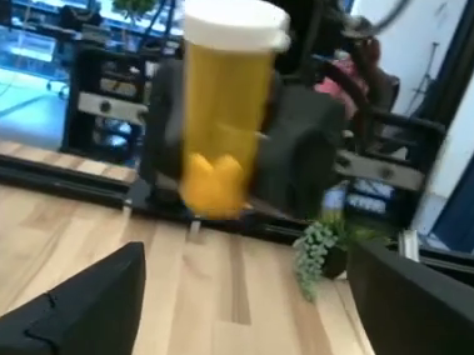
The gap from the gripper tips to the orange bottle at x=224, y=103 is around 4 centimeters.
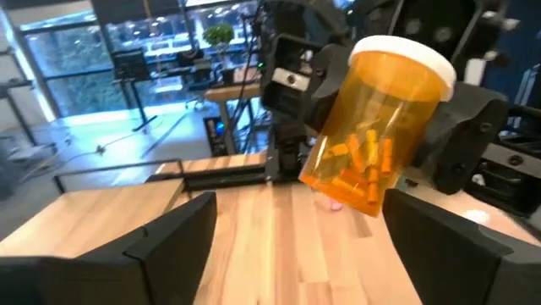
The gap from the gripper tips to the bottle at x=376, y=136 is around 4 centimeters.
